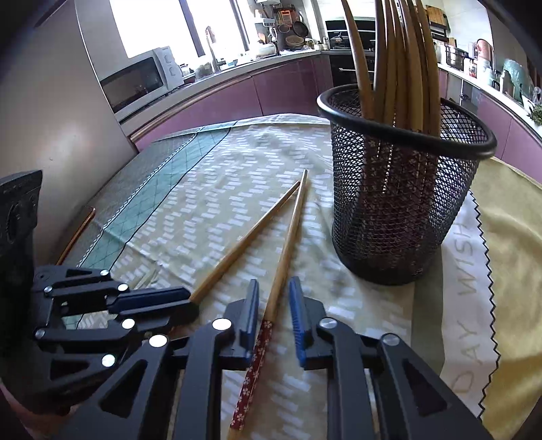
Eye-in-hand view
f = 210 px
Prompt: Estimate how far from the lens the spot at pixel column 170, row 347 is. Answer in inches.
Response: 2.6 inches

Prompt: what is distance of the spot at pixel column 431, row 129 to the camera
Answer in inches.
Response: 3.0 inches

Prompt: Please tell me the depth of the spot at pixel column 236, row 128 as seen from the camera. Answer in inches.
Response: 12.1 inches

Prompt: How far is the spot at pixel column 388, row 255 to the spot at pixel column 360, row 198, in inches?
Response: 1.4 inches

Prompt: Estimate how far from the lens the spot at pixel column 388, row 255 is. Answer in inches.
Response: 3.8 inches

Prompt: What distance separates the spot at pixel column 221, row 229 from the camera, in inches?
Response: 6.9 inches

